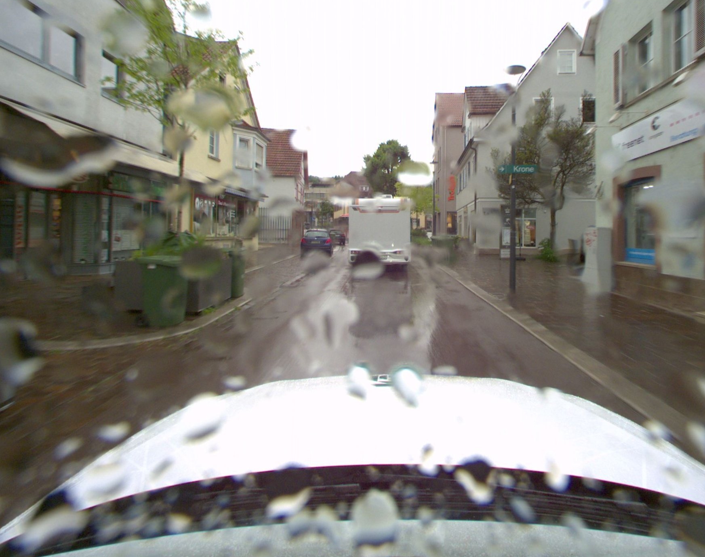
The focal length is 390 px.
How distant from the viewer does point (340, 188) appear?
77.5 meters

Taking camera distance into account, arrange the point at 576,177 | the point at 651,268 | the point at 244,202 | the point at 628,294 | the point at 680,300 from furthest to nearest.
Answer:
1. the point at 244,202
2. the point at 576,177
3. the point at 628,294
4. the point at 651,268
5. the point at 680,300

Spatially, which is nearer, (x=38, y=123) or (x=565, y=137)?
(x=38, y=123)

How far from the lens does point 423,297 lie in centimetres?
862

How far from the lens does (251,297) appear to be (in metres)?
8.94

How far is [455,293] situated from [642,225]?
4857 millimetres

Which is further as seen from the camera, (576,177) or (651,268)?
(576,177)

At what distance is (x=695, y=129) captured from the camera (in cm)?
573

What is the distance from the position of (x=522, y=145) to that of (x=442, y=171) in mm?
21483

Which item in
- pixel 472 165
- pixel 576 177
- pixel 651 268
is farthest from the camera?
pixel 472 165

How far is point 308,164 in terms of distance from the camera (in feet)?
132

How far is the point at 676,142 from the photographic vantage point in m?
6.20

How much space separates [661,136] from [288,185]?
29685 millimetres

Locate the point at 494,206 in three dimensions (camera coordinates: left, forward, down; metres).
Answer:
(-7.81, 20.59, -3.89)

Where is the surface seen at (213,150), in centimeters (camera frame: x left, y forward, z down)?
(617, 1740, -569)

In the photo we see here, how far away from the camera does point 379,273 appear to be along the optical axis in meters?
15.6

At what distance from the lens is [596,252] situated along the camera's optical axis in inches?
342

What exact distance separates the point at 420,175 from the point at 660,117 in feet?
76.9

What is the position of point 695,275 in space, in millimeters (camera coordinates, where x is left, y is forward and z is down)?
(-5620, 6041, -38)

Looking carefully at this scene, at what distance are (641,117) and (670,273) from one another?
10.4 feet

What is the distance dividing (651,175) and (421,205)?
2300cm

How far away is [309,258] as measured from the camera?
64.3 ft

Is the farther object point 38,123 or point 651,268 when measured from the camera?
point 38,123
